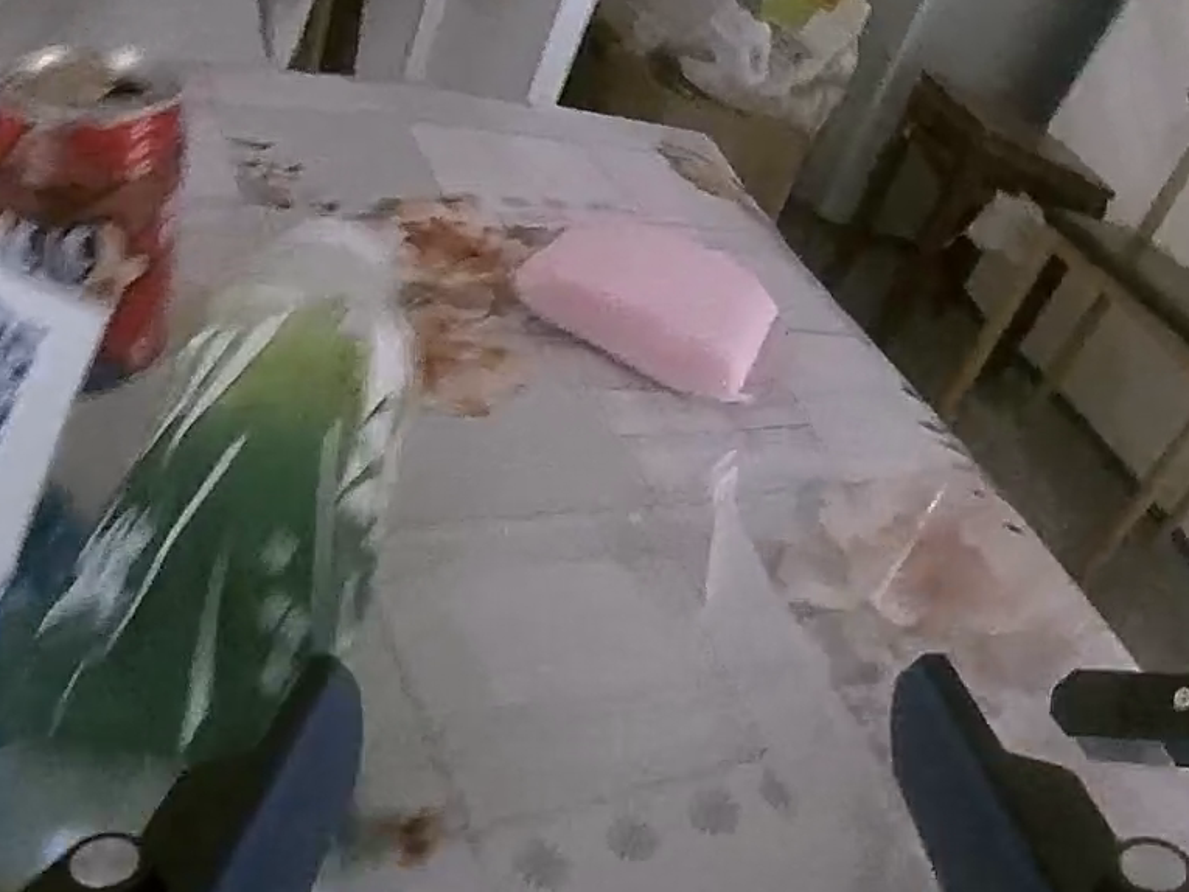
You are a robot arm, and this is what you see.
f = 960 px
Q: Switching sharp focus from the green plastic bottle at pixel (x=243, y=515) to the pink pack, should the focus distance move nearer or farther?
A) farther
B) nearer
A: A
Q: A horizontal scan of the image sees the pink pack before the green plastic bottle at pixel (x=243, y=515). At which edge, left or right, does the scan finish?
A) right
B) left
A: B
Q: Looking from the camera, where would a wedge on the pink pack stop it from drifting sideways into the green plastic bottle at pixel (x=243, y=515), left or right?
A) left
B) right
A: A
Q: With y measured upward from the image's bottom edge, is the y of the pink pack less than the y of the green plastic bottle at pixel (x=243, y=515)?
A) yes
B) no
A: B
